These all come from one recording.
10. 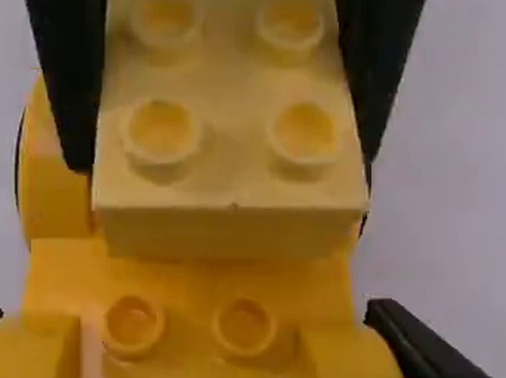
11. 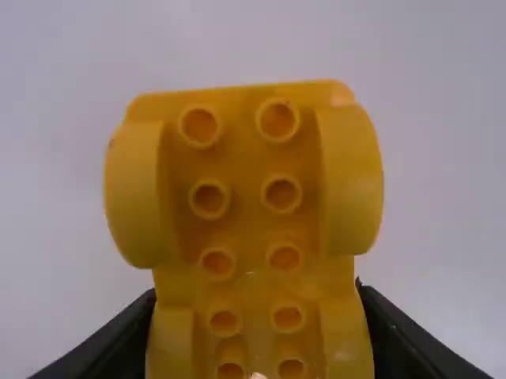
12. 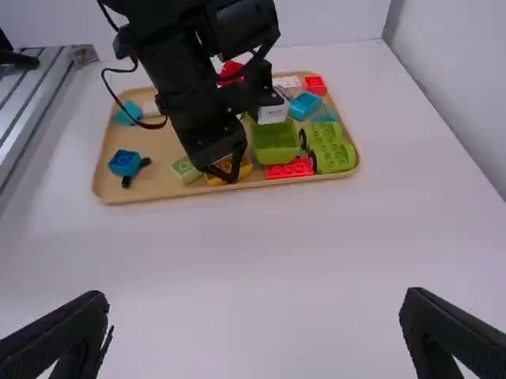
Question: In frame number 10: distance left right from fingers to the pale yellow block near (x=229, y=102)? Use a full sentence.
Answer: Seen from the wrist camera, the pale yellow block near (x=229, y=102) is offset from the fingertips by 0.2 in to the right.

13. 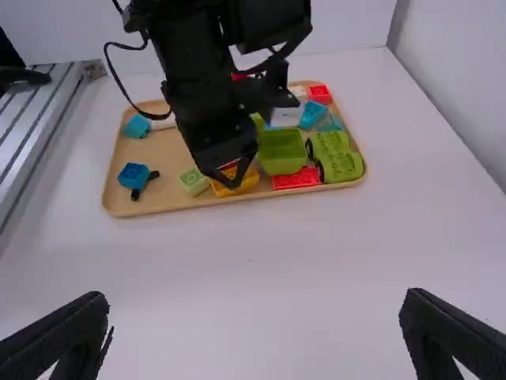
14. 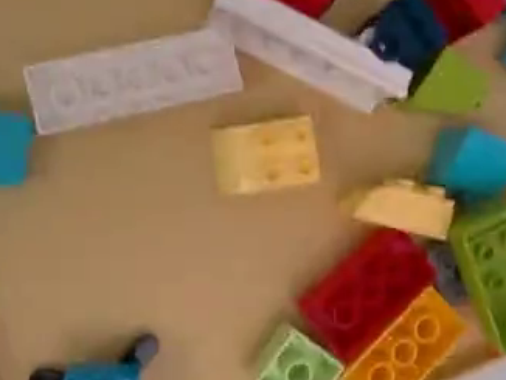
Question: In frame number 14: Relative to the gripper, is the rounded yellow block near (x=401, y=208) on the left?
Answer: nope

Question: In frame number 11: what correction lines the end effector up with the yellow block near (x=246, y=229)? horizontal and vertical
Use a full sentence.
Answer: In the plane perpendicular to the gripper's axis, the tool must move to align with the yellow block near (x=246, y=229) by 0.1 in to the left and 1.3 in up.

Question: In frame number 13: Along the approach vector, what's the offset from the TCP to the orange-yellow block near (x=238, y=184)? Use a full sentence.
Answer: Along the tool axis, the orange-yellow block near (x=238, y=184) sits beyond the tool tip by 10.5 in.

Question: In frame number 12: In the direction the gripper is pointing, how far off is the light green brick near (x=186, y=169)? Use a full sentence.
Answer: Counting only the direction the gripper points, the light green brick near (x=186, y=169) is ahead of the jaw tips by 12.6 in.

